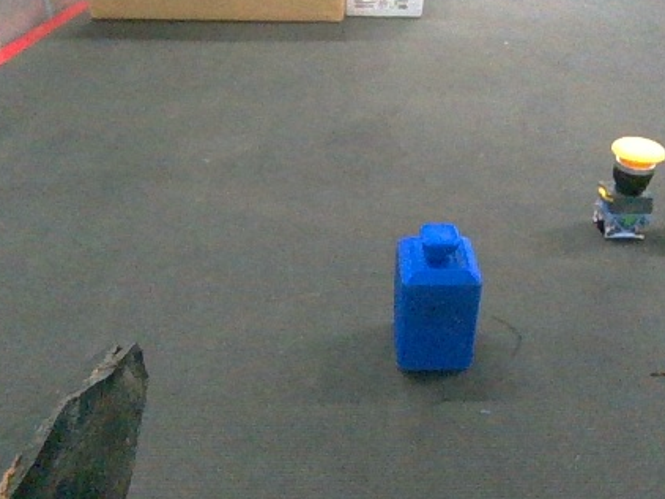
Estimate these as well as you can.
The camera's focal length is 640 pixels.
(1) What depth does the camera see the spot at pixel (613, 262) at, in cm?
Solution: 48.8 centimetres, roughly.
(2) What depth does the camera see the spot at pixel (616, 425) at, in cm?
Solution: 36.1 centimetres, roughly.
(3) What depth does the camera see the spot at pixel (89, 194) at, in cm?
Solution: 60.0 centimetres, roughly.
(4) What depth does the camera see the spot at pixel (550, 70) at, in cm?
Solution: 88.8 centimetres, roughly.
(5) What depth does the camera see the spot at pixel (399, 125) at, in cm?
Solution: 72.4 centimetres, roughly.
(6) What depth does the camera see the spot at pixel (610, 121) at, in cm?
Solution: 73.0 centimetres, roughly.
